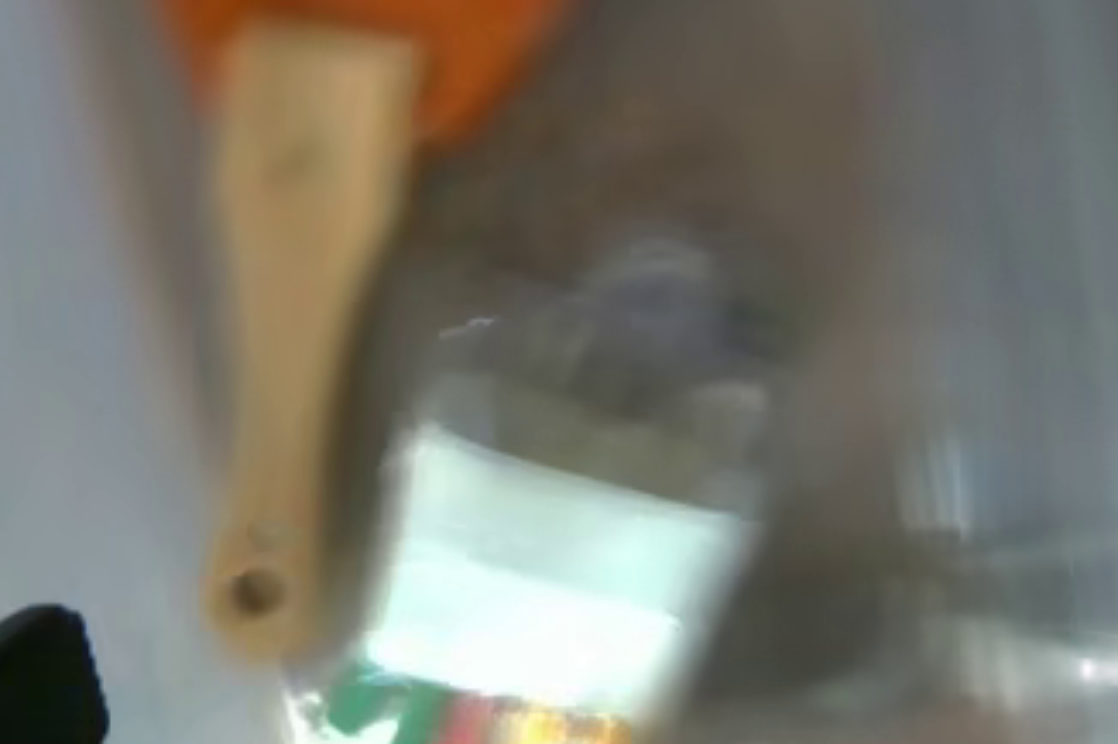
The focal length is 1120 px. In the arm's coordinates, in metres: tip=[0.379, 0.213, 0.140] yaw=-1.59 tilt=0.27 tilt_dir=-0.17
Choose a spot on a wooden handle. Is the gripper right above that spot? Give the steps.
Wooden handle: at (324, 84)
Spot straight below the gripper: (597, 302)
Offset right in the image ≈ -0.053 m
Offset up in the image ≈ 0.047 m
Image right, in the arm's axes = (cos(yaw), sin(yaw)) = (cos(-1.59), sin(-1.59)) = (-0.019, -1.000)
Image up, in the arm's axes = (-sin(yaw), cos(yaw)) = (1.000, -0.019)
Move = offset right × image right + offset up × image up = -0.053 × (-0.019, -1.000) + 0.047 × (1.000, -0.019) = (0.048, 0.052) m
Goal = tip + move = (0.379, 0.213) + (0.048, 0.052) = (0.427, 0.265) m
Length of the move = √(0.048² + 0.052²) = 0.071 m
Lined up (within 0.02 m)? 0.071 ≥ 0.02, so no
